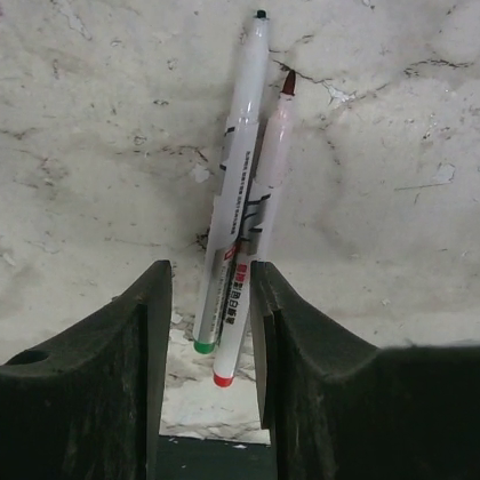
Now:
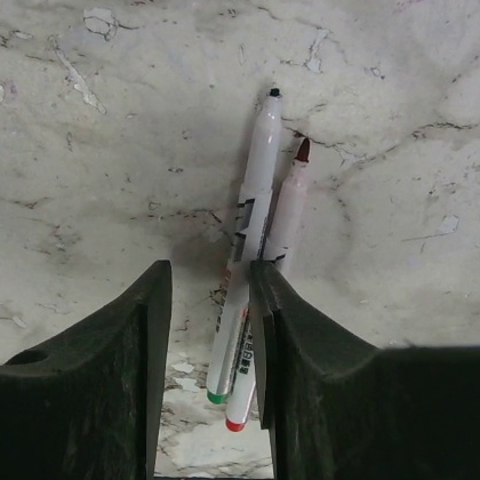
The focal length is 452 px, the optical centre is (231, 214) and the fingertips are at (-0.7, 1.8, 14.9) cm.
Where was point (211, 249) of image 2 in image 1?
[197, 189]
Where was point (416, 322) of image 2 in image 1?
[411, 281]
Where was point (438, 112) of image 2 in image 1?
[432, 48]
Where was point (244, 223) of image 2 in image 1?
[225, 153]
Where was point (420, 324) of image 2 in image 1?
[414, 283]
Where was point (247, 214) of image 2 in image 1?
[229, 143]
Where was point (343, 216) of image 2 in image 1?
[332, 159]
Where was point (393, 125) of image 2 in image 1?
[384, 60]
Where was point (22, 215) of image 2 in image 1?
[10, 146]
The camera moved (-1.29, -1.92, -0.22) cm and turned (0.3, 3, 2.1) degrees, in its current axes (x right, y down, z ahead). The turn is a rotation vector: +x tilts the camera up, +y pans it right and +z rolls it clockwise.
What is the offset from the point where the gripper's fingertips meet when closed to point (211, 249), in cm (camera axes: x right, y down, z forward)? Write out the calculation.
In image 1: (197, 189)
Lens distortion: small
Without the rotation = (197, 189) rotated by (-0.3, -3, -2.1) degrees = (172, 193)
Parallax in y = 193 − 249 = -56 px
Pixels from centre = 193 − 214 = -21 px
Depth = (focal length × move down − pixels from centre × move ahead) ÷ parallax = (452 × (-1.92) − (-21) × (-0.22)) ÷ (-56) = (-867.84 − 4.62) ÷ (-56) = -872.46 ÷ (-56) = 15.6 cm
Right of the camera = (x − centre x) × depth ÷ focal length = (211 − 231) × 15.6 ÷ 452 = -0.7 cm
Down from the camera = (y − centre y) × depth ÷ focal length = (249 − 214) × 15.6 ÷ 452 = 1.2 cm
From the fingertips = (right, down, depth) − fingertips = (-0.7, 1.2, 15.6) − (-0.7, 1.8, 14.9) = (0.0, -0.6, 0.7) cm
Between the fingers? maybe
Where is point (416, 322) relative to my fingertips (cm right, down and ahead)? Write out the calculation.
In image 1: (411, 281)
Lens distortion: small
Without the rotation = (411, 281) rotated by (-0.3, -3, -2.1) degrees = (387, 276)
Parallax in y = 276 − 322 = -46 px
Pixels from centre = 276 − 214 = 62 px
Depth = (focal length × move down − pixels from centre × move ahead) ÷ parallax = (452 × (-1.92) − 62 × (-0.22)) ÷ (-46) = (-867.84 − (-13.64)) ÷ (-46) = -854.2 ÷ (-46) = 18.6 cm
Right of the camera = (x − centre x) × depth ÷ focal length = (416 − 231) × 18.6 ÷ 452 = 7.6 cm
Down from the camera = (y − centre y) × depth ÷ focal length = (322 − 214) × 18.6 ÷ 452 = 4.4 cm
From the fingertips = (right, down, depth) − fingertips = (7.6, 4.4, 18.6) − (-0.7, 1.8, 14.9) = (8.3, 2.6, 3.7) cm
Between the fingers? no
